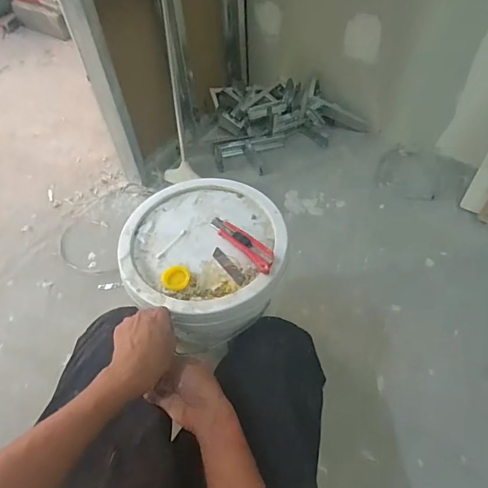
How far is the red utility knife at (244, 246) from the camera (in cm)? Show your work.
Edges: (214, 218), (270, 269)
Actual span parallel to the image plane ≈ 12.9 cm
Apparent span = √((270 - 214)² + (269 - 218)²) = 76 px
Focal length ≈ 400 px
Depth = focal length · actual span / apparent span = 400 · 12.9 / 76 = 67.9 cm
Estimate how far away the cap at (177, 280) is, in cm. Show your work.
Edges: (160, 278), (190, 278)
Actual span parallel to the image plane ≈ 4.9 cm
Apparent span = 190 - 160 = 30 px
Depth = focal length · actual span / apparent span = 400 · 4.9 / 30 = 65.3 cm
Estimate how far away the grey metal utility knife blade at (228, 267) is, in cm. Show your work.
Edges: (214, 250), (243, 282)
Actual span parallel to the image plane ≈ 7.3 cm
Apparent span = √((243 - 214)² + (282 - 250)²) = 43 px
Depth = focal length · actual span / apparent span = 400 · 7.3 / 43 = 67.9 cm
